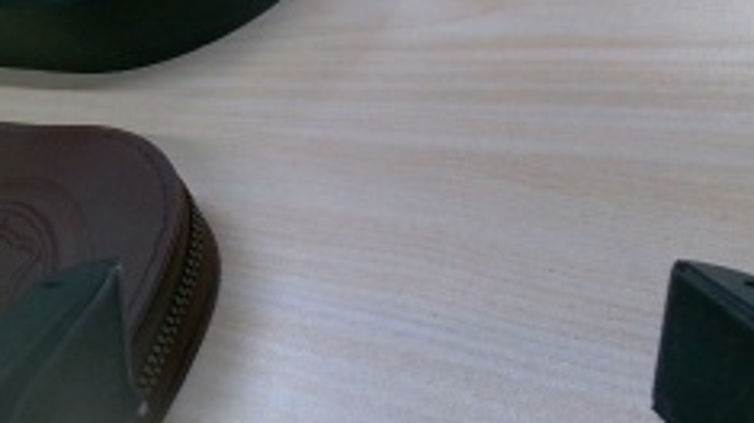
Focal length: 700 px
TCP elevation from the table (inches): 1.7
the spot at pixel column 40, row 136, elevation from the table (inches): 1.0
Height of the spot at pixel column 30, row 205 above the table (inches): 1.1
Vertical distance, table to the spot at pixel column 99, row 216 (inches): 1.1
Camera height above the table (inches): 5.7
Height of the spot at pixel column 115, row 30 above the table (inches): 0.7
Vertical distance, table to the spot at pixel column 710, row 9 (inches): 0.0
